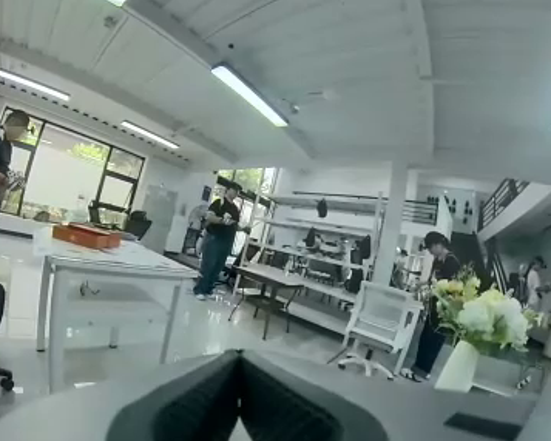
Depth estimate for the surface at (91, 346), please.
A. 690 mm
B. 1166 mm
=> B. 1166 mm
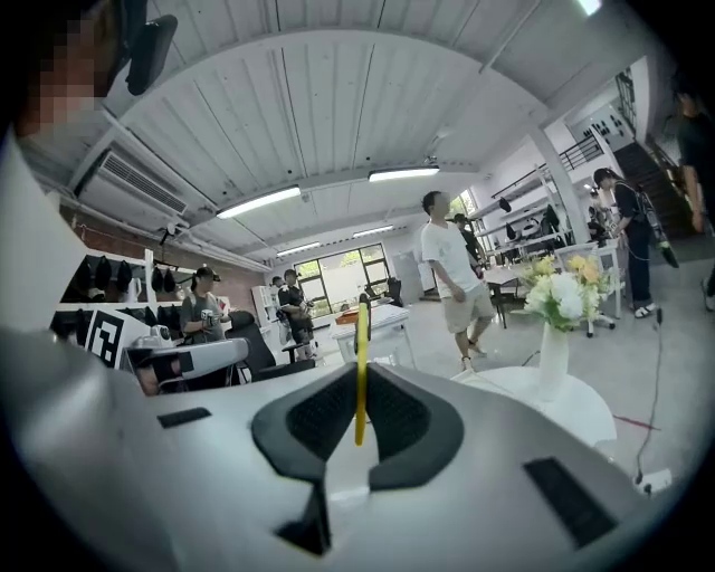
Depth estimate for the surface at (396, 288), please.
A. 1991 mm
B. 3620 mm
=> B. 3620 mm
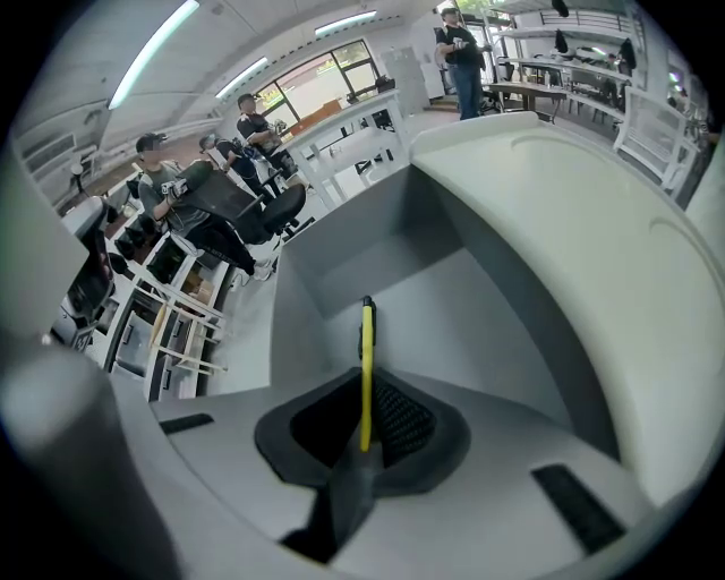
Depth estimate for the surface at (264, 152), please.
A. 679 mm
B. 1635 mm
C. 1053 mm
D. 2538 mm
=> B. 1635 mm
